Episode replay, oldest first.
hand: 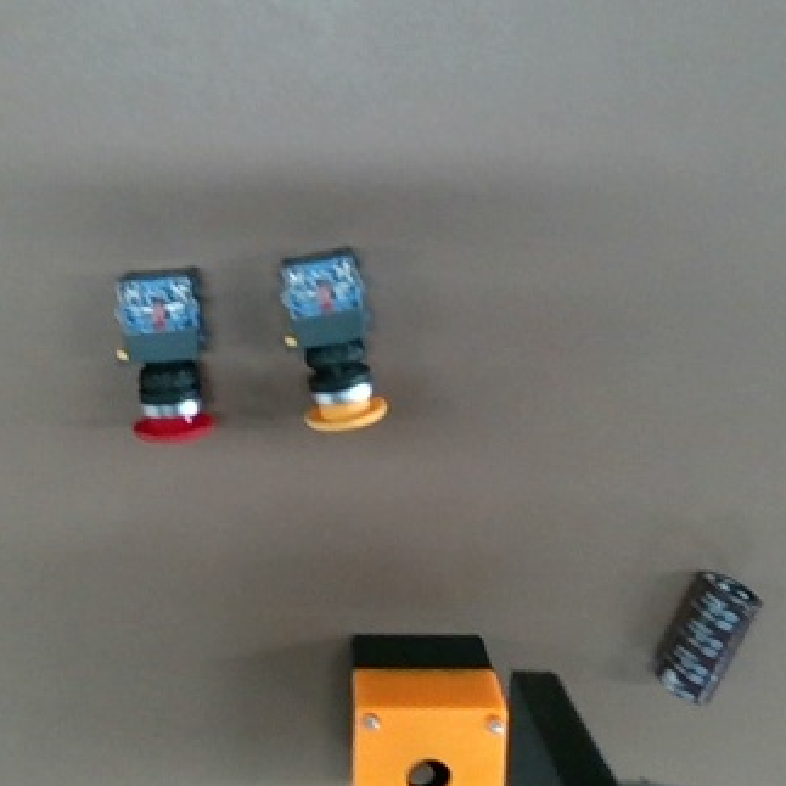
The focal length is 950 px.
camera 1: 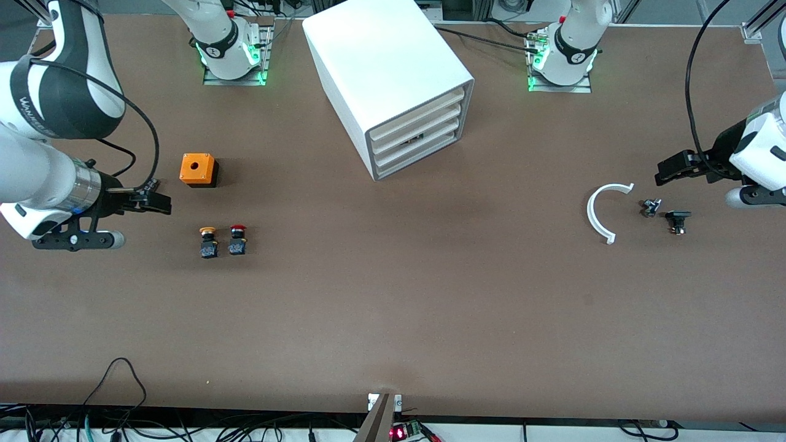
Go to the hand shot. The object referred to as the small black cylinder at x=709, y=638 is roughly 6.8cm long.
